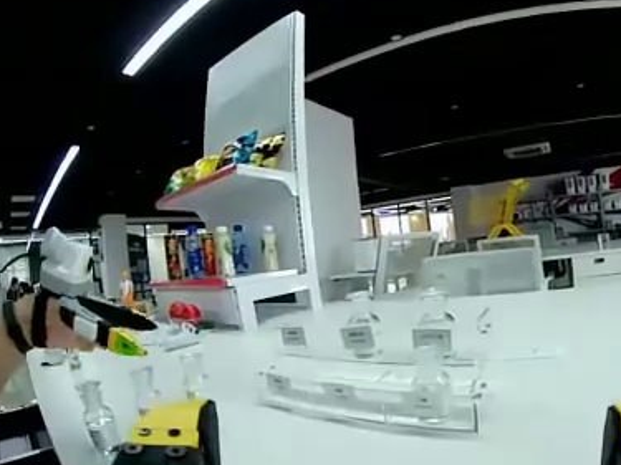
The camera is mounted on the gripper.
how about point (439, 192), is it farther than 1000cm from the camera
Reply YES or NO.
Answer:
NO
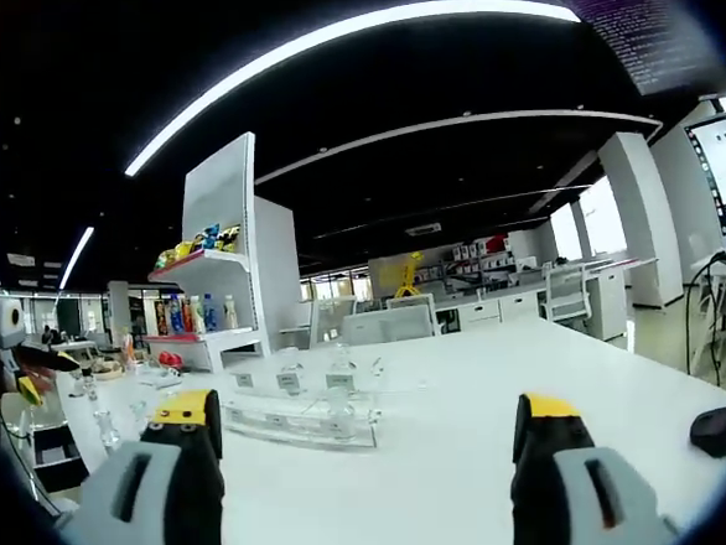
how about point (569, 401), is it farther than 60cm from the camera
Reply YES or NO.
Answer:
NO
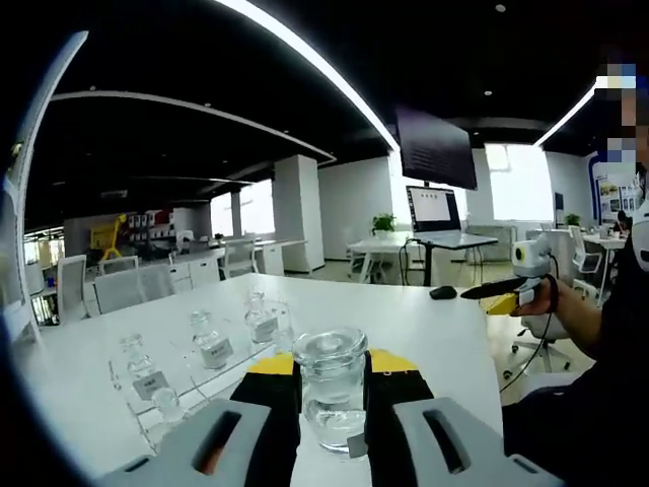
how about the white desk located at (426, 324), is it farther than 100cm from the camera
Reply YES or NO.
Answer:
NO
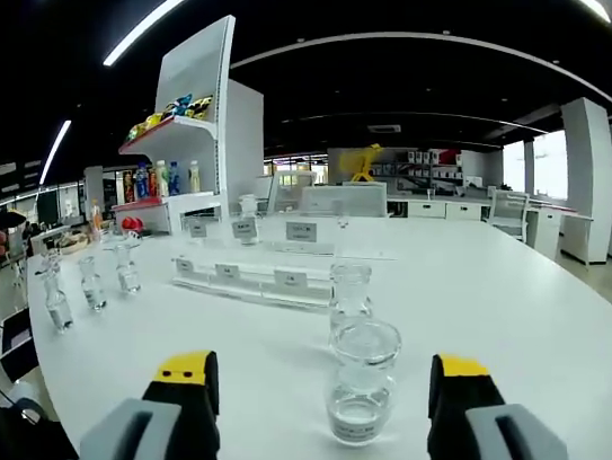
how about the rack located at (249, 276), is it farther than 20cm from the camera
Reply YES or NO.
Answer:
YES
